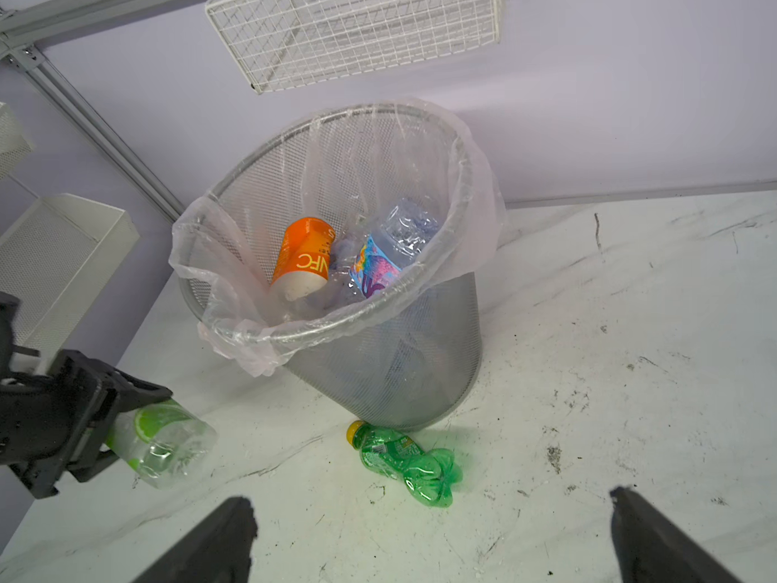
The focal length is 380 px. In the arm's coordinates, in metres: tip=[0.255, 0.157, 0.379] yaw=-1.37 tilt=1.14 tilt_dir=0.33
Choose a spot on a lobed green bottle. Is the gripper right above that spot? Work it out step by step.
Lobed green bottle: pixel (407, 460)
Going straight down, the gripper lands at: (525, 578)
Gap right in the image ~ -0.104 m
Gap up in the image ~ 0.097 m
Image right, in the arm's axes = (cos(yaw), sin(yaw)) = (cos(-1.37), sin(-1.37)) = (0.199, -0.980)
Image up, in the arm's axes = (-sin(yaw), cos(yaw)) = (0.980, 0.199)
Move = gap right * image right + gap up * image up = -0.104 * (0.199, -0.980) + 0.097 * (0.980, 0.199) = (0.074, 0.121) m
Goal = tip + move = (0.255, 0.157) + (0.074, 0.121) = (0.329, 0.278) m
Length of the move = sqrt(0.074**2 + 0.121**2) = 0.142 m
Lined up (within 0.02 m)? 0.142 >= 0.02, so no
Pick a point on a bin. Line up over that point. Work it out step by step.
Bin: pixel (401, 367)
Going straight down, the gripper lands at: (525, 578)
Gap right in the image ~ -0.075 m
Gap up in the image ~ 0.143 m
Image right, in the arm's axes = (cos(yaw), sin(yaw)) = (cos(-1.37), sin(-1.37)) = (0.199, -0.980)
Image up, in the arm's axes = (-sin(yaw), cos(yaw)) = (0.980, 0.199)
Move = gap right * image right + gap up * image up = -0.075 * (0.199, -0.980) + 0.143 * (0.980, 0.199) = (0.125, 0.102) m
Goal = tip + move = (0.255, 0.157) + (0.125, 0.102) = (0.380, 0.259) m
Length of the move = sqrt(0.125**2 + 0.102**2) = 0.161 m
Lined up already (within 0.02 m)? 0.161 >= 0.02, so no
